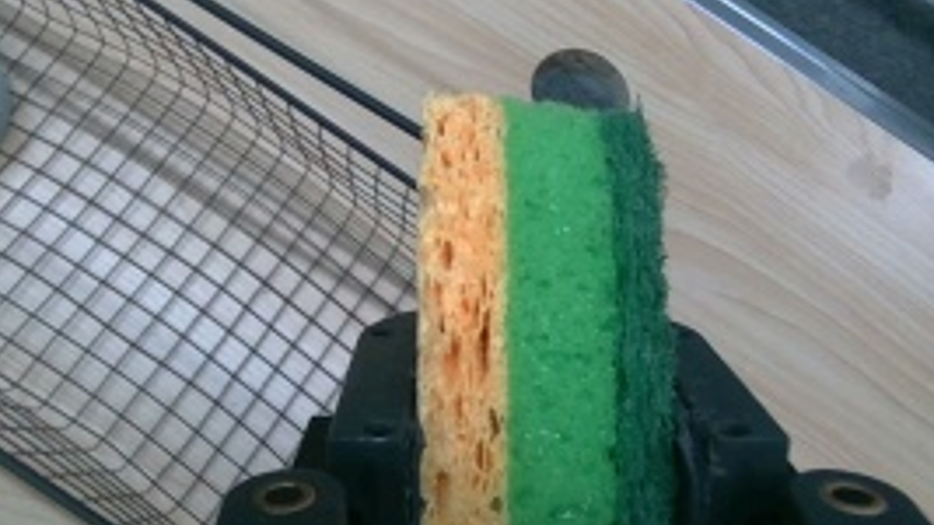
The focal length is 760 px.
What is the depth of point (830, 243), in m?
0.369
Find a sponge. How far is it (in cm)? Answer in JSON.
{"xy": [547, 334], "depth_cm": 7.5}
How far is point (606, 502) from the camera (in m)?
0.074
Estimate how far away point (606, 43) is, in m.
0.379
